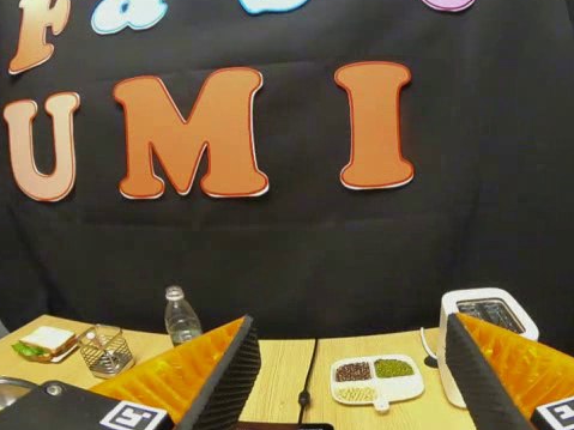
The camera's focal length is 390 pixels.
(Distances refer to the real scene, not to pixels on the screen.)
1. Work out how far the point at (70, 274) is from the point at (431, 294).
Around 34.2 inches.
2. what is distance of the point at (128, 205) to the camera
32.6 inches.
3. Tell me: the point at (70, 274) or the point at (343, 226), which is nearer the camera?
That's the point at (343, 226).
